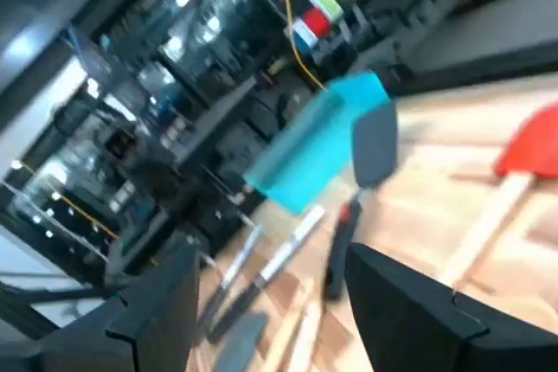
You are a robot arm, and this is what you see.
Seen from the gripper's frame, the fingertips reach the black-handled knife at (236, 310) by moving two centimetres to the left, twenty-eight centimetres down and thirty-three centimetres forward.
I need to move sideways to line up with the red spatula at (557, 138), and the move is twenty-four centimetres to the right.
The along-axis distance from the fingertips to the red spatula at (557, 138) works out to twenty centimetres.
